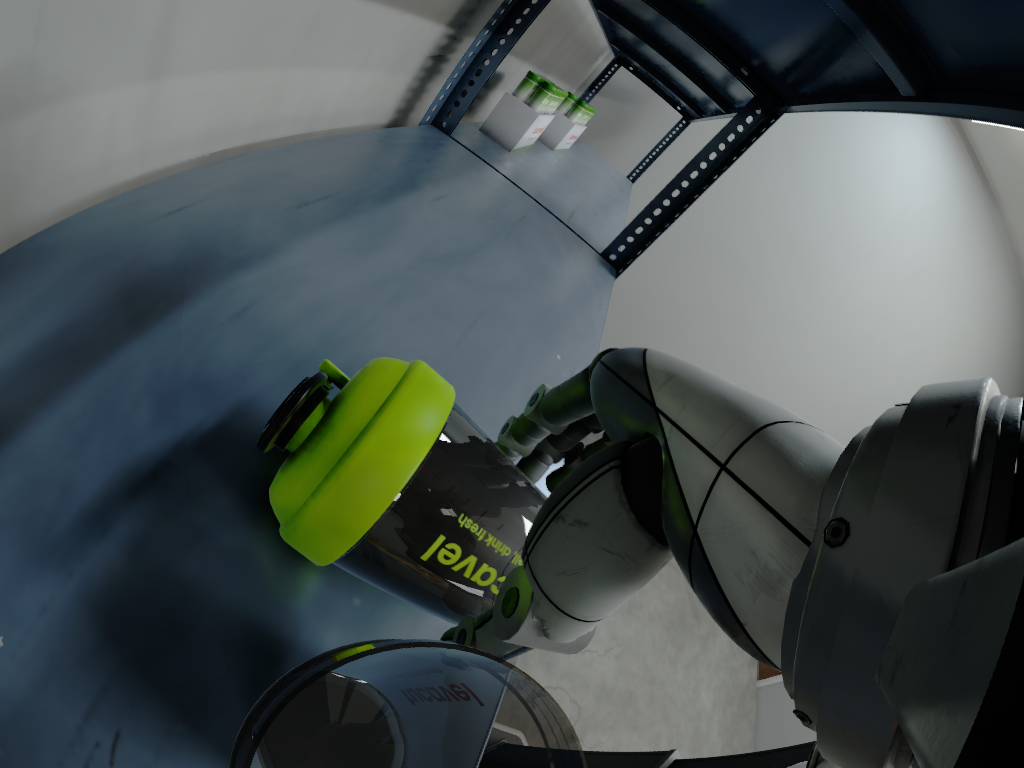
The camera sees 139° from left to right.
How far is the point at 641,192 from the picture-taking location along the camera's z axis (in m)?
1.756

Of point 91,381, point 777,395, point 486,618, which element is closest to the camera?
point 486,618

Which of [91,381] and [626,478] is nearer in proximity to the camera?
[626,478]

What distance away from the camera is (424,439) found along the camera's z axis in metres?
0.133

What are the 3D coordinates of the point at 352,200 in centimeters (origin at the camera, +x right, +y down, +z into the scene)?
(-14.9, -17.1, 34.9)

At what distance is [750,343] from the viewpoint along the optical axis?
1.992 meters

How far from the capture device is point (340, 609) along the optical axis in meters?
0.162

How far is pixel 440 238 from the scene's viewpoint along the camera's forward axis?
15.65 inches

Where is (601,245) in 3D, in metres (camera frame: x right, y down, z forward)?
(0.158, -0.244, 0.705)

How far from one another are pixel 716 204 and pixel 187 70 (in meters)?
1.986

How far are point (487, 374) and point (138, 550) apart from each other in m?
0.256

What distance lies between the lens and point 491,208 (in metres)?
0.518

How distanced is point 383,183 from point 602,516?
42.7 cm

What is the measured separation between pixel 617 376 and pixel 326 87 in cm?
53.1

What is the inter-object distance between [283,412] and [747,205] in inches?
81.76

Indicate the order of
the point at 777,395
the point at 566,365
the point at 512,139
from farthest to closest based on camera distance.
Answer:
the point at 777,395 > the point at 512,139 > the point at 566,365

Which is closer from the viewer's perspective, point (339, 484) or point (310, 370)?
point (339, 484)

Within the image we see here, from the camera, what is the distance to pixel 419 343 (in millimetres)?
295

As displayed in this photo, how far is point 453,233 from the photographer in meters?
0.419

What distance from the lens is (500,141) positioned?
2.440 feet

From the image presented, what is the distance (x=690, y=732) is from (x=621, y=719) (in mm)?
595

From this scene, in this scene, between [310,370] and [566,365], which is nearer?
[310,370]

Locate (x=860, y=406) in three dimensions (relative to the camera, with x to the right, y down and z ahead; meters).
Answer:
(2.104, 0.136, 1.938)
